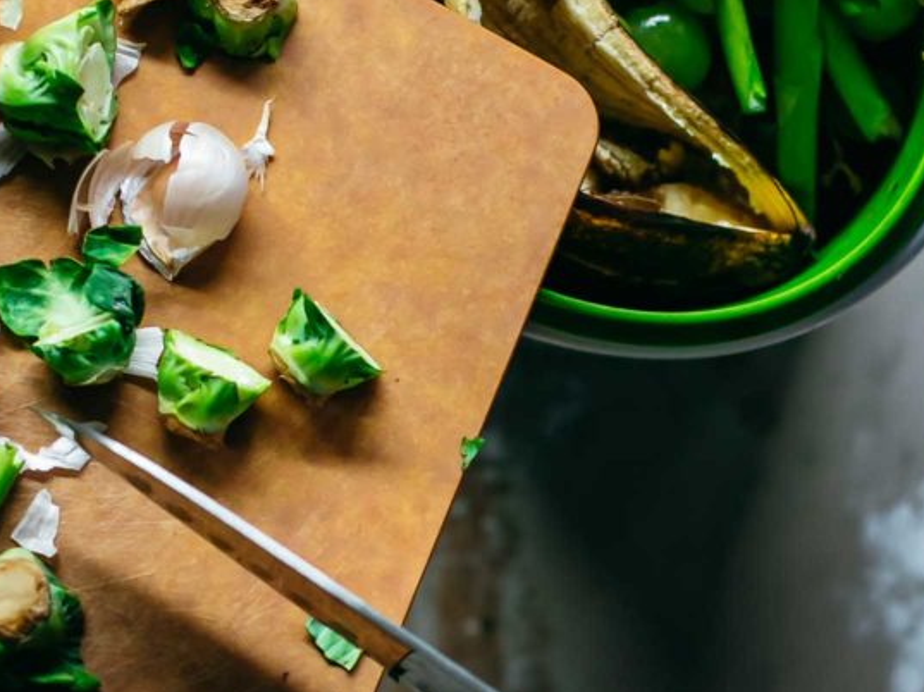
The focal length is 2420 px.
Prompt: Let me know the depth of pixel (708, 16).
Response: 24.5 inches

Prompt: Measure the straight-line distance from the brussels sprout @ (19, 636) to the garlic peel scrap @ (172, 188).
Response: 4.2 inches

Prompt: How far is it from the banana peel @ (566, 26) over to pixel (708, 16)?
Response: 1.7 inches

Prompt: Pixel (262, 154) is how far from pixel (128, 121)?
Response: 1.3 inches

